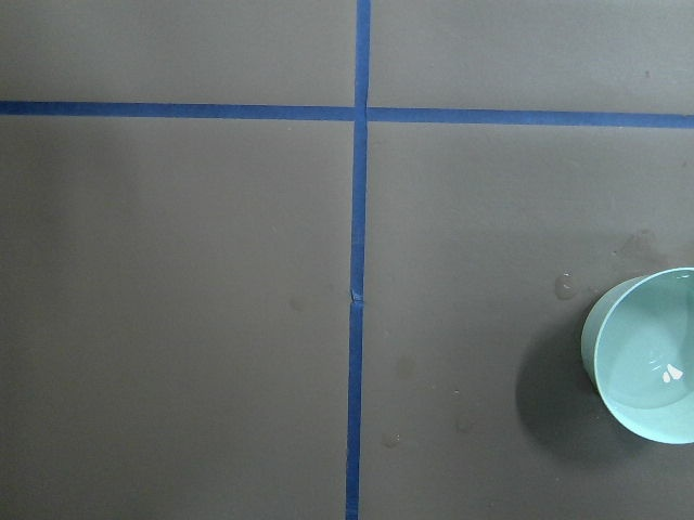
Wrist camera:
I need to know if the spot at pixel (670,272) is closer than 20 centimeters to the camera.
[A] No
[B] Yes
[A] No
Does the spot at pixel (53,30) fall at a range of less than 21 centimeters from the camera?
[A] No
[B] Yes
[A] No
Based on this photo, what's the distance between the spot at pixel (253,278) and the spot at pixel (525,289)?
[A] 9.2 centimeters
[B] 19.9 centimeters
[C] 13.5 centimeters
[D] 29.1 centimeters
[B] 19.9 centimeters
